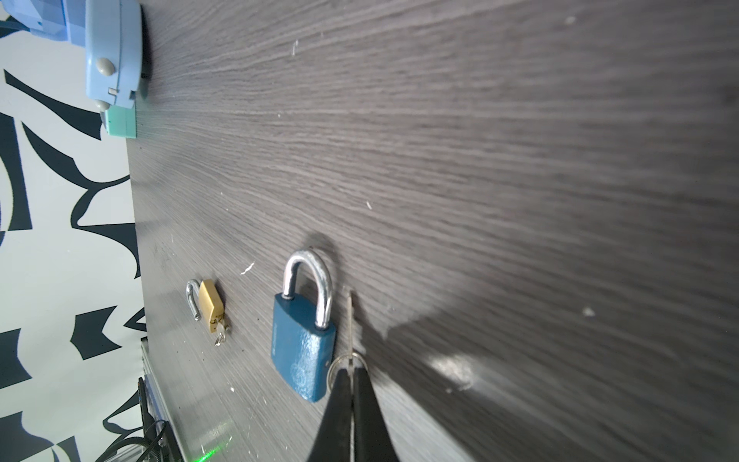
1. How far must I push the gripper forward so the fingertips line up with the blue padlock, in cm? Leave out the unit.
2.0
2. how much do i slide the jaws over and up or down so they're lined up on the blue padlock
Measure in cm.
2.0 to the left and 0.4 up
